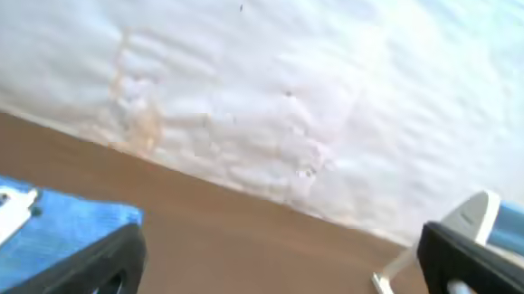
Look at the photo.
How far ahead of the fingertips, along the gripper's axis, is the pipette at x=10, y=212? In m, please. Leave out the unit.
0.185

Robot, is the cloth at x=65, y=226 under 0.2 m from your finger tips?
Nope.

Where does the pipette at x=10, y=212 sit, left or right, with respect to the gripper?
left

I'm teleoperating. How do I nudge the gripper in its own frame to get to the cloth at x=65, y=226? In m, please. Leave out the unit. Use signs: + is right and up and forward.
[-0.288, -0.207, 0.197]

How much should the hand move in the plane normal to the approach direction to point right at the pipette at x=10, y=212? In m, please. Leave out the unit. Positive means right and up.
[-0.339, -0.175]

